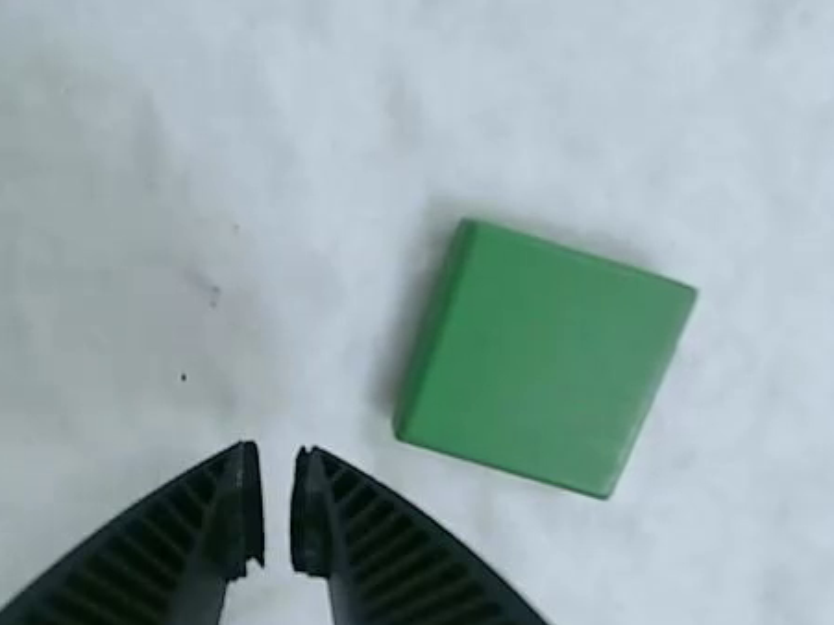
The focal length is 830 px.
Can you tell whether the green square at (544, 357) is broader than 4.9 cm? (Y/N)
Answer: N.
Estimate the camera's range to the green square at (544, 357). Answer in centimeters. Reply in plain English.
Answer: In camera coordinates, the green square at (544, 357) has a depth of 12.6 cm.
